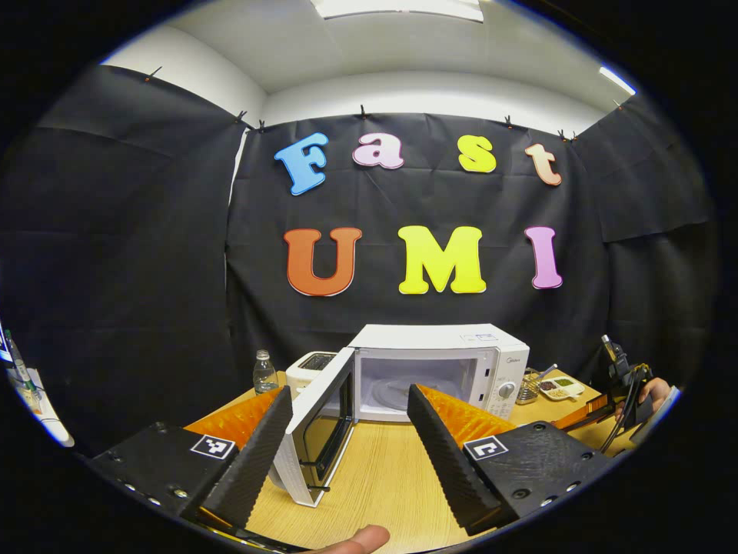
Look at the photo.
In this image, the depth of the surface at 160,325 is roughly 57 centimetres.
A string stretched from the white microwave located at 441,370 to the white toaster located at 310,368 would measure 30 centimetres.
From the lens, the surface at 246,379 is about 85 centimetres away.
